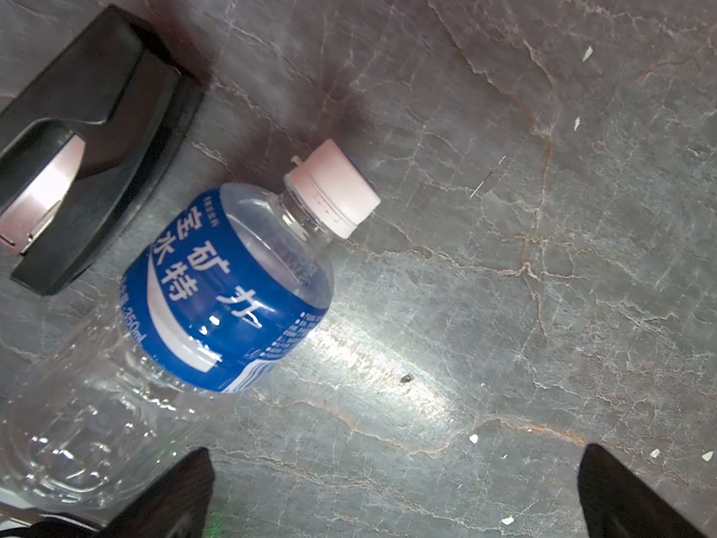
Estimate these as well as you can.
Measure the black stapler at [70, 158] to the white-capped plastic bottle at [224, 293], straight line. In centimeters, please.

7.9 cm

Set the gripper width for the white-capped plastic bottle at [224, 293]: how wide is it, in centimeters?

5.5 cm

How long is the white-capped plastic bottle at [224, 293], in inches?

6.1 in

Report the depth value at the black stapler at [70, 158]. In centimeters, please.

13.3 cm

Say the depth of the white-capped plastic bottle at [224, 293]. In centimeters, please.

11.6 cm

